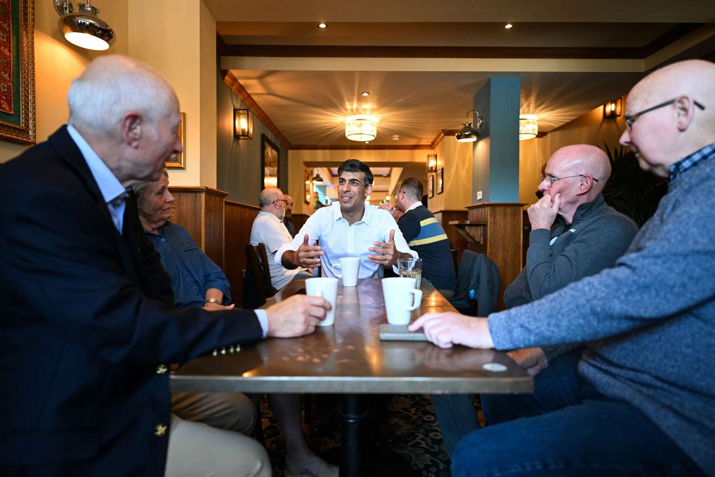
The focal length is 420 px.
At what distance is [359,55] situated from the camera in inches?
214

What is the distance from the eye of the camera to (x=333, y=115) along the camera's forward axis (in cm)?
767

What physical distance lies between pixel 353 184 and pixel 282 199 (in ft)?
6.24

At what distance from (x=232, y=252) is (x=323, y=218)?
10.5 ft

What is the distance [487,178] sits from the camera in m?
5.85

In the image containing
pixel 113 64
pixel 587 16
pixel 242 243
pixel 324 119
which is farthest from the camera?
pixel 324 119

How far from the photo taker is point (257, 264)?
101 inches

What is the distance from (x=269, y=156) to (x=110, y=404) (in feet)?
25.0

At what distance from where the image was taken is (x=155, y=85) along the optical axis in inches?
37.8

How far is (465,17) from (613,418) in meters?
4.18

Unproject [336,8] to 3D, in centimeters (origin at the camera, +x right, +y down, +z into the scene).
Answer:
(-20, -219, 400)

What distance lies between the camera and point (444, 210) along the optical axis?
8627 millimetres

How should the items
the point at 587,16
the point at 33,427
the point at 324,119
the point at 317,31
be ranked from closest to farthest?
the point at 33,427 → the point at 587,16 → the point at 317,31 → the point at 324,119

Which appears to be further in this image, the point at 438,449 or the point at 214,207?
the point at 214,207

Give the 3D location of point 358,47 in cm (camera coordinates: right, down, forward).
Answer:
(1, -247, 543)

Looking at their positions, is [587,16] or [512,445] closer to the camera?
[512,445]

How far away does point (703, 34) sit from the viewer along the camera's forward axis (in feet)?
15.4

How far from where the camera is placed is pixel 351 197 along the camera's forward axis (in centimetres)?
268

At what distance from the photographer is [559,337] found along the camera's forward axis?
2.89 ft

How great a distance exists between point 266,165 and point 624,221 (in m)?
6.90

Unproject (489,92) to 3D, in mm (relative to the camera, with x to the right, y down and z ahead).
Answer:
(1801, -1992, 5716)

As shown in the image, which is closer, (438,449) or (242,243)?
(438,449)

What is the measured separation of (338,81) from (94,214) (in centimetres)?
548
